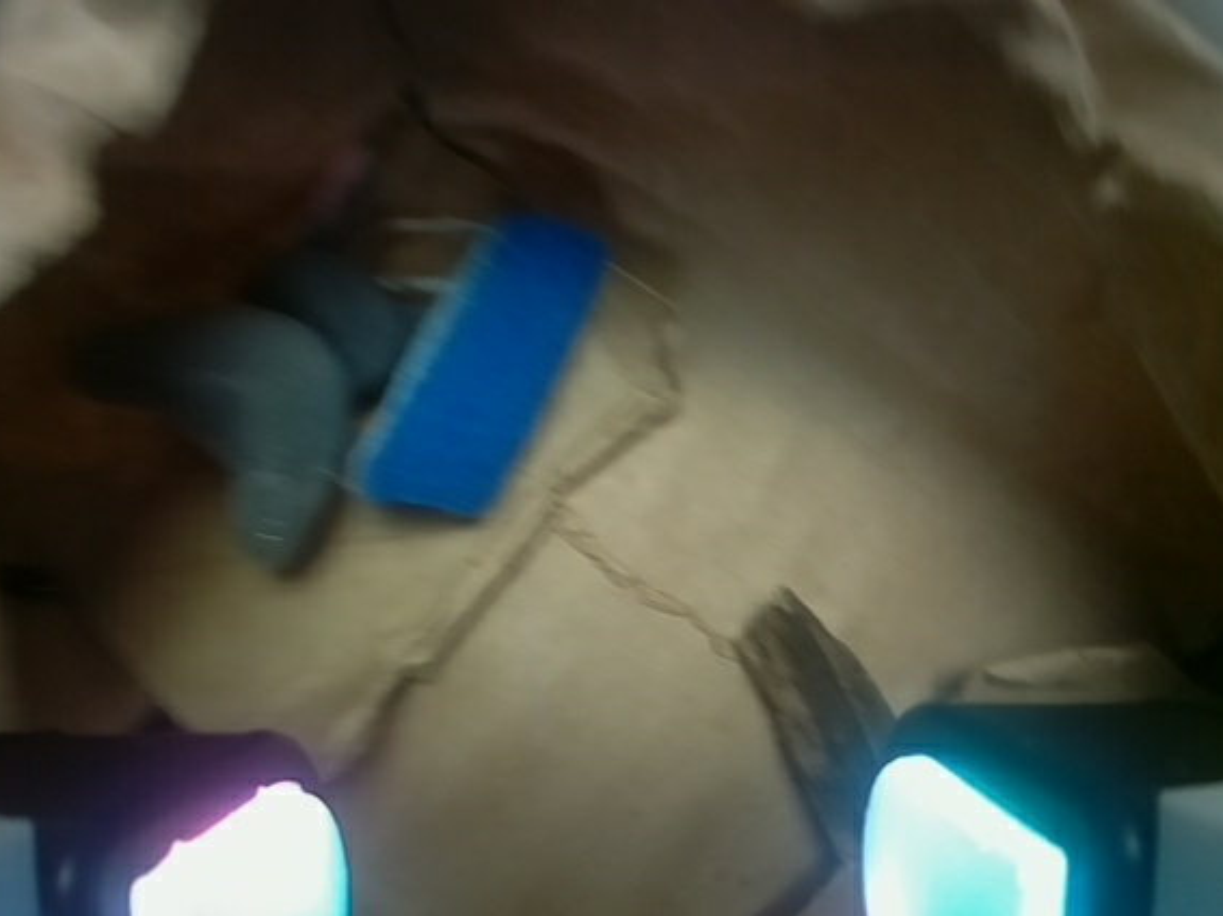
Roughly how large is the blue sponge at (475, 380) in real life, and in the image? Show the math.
Real size ~ 6.7 cm
Endpoints: (413, 505), (555, 221)
Size in the image = sqrt((555 - 413)**2 + (505 - 221)**2) = 318 px
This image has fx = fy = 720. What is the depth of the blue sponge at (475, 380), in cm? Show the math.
Depth = focal length * real size / size in the image = 720 * 6.7 / 318 = 15.2 cm
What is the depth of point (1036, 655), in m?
0.15
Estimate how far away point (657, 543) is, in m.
0.17
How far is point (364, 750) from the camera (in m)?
0.16
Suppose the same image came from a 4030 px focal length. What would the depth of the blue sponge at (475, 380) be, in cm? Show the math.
Depth = focal length * real size / size in the image = 4030 * 6.7 / 318 = 84.9 cm
